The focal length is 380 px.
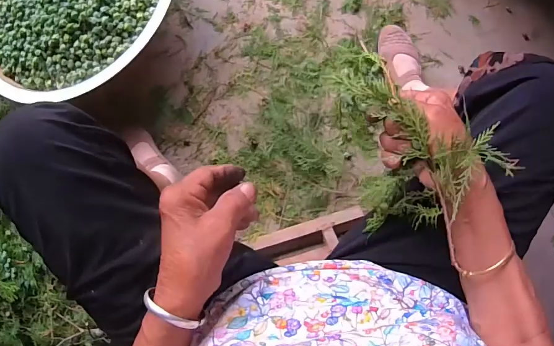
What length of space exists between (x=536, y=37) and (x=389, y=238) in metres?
0.78

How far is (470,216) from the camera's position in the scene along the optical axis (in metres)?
0.32

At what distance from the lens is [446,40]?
77.2 cm

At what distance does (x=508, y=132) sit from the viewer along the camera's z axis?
0.35m

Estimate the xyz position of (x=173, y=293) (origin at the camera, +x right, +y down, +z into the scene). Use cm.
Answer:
(-7.9, 9.6, 28.1)

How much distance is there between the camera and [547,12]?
31.59 inches

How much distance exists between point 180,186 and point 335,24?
0.58 meters

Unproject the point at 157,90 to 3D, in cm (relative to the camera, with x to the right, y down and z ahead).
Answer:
(-24.3, -16.6, 73.8)

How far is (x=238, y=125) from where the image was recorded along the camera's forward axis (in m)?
0.73

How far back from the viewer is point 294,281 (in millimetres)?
344

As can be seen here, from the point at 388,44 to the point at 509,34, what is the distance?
37.2 centimetres

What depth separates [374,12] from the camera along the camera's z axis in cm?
75.4

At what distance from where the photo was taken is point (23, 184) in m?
0.28

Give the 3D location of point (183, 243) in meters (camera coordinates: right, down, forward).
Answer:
(-0.071, 0.054, 0.283)

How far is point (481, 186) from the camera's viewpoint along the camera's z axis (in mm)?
306
